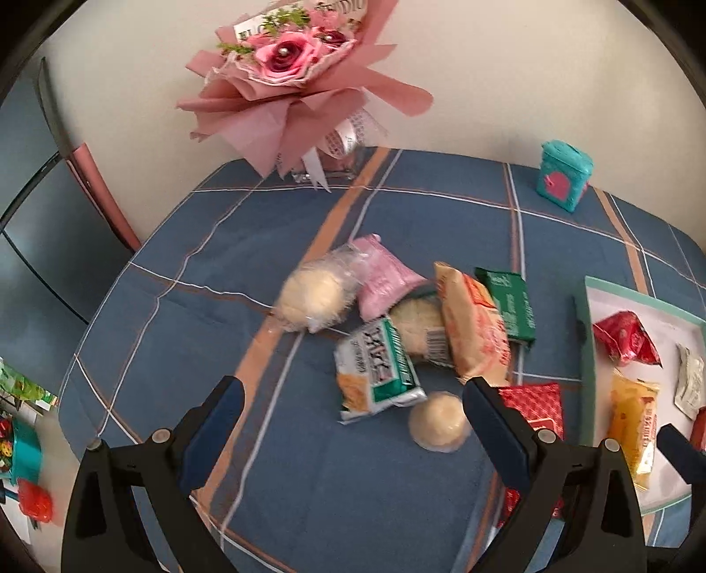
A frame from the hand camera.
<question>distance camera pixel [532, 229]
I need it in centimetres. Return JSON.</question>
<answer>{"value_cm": 27.8}</answer>
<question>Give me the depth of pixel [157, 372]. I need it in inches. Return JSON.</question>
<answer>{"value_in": 9.7}</answer>
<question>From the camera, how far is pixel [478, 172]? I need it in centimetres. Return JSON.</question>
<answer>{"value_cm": 37.0}</answer>
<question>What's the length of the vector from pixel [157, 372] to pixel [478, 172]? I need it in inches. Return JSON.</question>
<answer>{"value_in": 21.0}</answer>
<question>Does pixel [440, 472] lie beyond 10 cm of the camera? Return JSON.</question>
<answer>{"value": true}</answer>
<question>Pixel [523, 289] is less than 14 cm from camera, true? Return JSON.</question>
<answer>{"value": false}</answer>
